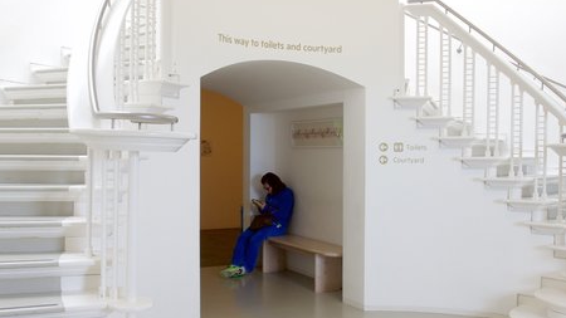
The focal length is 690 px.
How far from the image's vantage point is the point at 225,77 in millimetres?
7274

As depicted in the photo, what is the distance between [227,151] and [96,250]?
937 centimetres

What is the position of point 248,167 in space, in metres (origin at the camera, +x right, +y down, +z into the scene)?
(-0.47, 0.13, 9.33)

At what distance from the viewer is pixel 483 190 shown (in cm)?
635

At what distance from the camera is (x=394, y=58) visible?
6682 mm

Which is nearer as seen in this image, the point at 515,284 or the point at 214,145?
the point at 515,284

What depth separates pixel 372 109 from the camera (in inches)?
259

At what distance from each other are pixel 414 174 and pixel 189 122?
7.48 feet

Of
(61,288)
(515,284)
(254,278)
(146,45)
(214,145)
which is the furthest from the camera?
(214,145)

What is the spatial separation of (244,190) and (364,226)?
3.19 m

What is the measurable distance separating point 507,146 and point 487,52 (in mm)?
1302

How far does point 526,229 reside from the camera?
6100 millimetres

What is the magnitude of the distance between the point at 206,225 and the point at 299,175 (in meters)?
4.55

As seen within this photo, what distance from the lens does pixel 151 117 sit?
3.36 metres

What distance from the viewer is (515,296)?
20.1 ft

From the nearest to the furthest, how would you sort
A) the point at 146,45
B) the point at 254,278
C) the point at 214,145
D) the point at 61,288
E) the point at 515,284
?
1. the point at 61,288
2. the point at 146,45
3. the point at 515,284
4. the point at 254,278
5. the point at 214,145

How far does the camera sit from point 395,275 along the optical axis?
6.56 meters

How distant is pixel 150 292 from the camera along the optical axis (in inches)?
207

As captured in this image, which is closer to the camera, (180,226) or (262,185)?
(180,226)

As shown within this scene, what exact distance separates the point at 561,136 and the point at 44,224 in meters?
3.96

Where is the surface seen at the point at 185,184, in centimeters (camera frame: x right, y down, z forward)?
(-79, 21, 560)

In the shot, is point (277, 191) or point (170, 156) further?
point (277, 191)

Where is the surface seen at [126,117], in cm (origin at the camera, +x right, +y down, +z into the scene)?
(-76, -20, 337)
